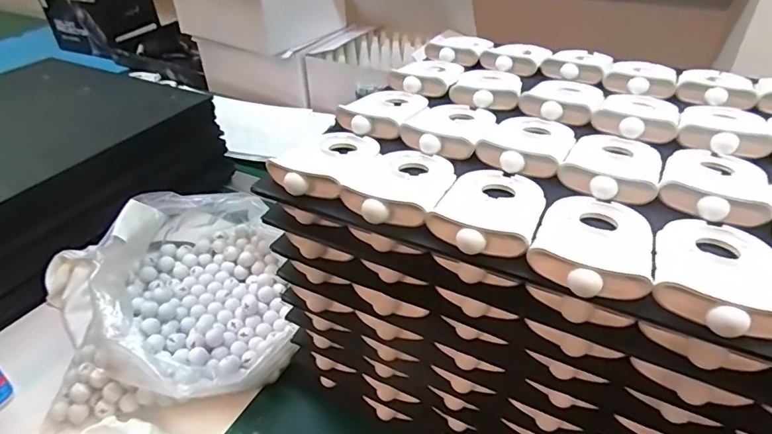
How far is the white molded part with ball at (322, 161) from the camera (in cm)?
33.8
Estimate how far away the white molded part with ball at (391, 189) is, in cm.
31.6
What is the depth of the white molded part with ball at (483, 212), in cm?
29.3
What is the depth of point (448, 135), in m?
0.367
